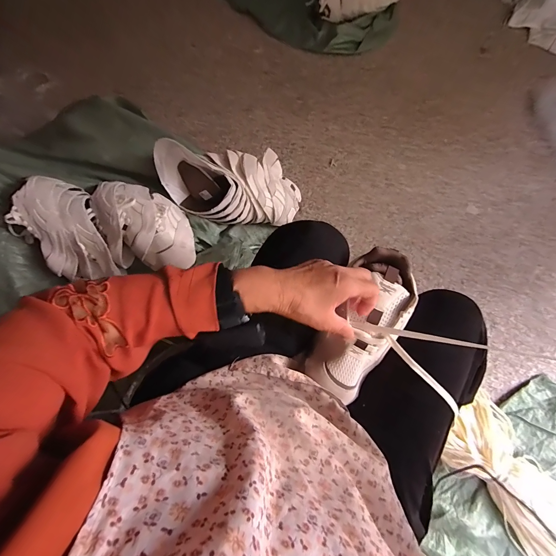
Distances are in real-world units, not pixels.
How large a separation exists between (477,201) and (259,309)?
94.1 cm

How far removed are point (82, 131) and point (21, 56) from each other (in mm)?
1069

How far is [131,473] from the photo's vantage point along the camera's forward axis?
189 millimetres

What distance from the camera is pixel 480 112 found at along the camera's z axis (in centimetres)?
107.3

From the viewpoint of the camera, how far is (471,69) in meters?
1.147

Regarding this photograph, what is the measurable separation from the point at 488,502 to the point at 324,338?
2.160 ft

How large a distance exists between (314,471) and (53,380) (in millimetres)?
230

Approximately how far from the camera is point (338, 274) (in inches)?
12.84

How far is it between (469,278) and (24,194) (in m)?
1.110

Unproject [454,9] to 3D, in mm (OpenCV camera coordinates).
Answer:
(717, -1093, 1207)

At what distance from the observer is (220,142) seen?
3.344ft

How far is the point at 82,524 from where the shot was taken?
0.155m

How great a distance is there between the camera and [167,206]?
0.702 meters

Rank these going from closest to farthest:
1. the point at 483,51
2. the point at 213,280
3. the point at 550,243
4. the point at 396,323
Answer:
the point at 213,280
the point at 396,323
the point at 550,243
the point at 483,51

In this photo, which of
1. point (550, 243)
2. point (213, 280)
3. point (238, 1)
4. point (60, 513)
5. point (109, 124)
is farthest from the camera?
point (238, 1)

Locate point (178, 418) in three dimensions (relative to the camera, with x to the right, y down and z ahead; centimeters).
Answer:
(-8.7, 12.3, 26.0)

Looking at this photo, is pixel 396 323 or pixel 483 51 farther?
pixel 483 51

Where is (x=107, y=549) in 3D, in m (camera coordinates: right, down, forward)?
(-0.088, 0.140, 0.153)

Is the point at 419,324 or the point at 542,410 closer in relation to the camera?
the point at 419,324

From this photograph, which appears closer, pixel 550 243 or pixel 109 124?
pixel 109 124

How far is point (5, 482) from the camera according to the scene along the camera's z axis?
0.163 meters

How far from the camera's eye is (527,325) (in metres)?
0.816

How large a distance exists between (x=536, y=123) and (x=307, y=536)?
1.394 meters
